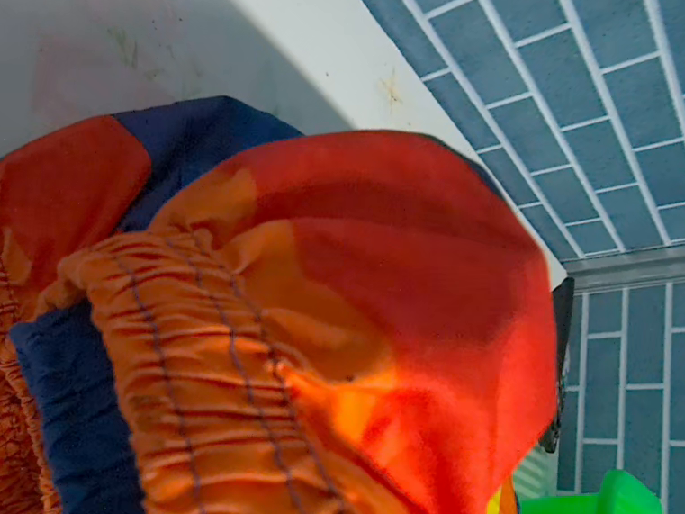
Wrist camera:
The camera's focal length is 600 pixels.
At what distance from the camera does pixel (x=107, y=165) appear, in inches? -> 8.1 inches from the camera.
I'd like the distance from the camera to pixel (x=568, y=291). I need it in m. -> Roughly 0.825 metres from the viewpoint.
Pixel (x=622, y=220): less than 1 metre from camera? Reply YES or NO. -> YES.
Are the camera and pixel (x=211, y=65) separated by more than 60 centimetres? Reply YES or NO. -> NO.
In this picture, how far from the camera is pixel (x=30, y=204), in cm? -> Around 18.2 centimetres.
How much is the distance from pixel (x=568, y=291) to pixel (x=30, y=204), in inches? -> The distance is about 28.8 inches.
